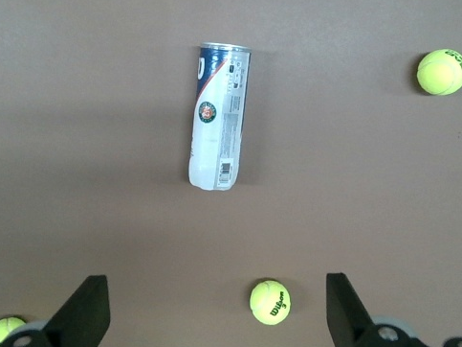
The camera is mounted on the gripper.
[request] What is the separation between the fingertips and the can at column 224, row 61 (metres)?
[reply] It measures 0.384 m.
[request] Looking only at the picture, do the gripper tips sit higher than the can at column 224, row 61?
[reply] No.
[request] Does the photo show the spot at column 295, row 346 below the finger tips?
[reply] Yes.
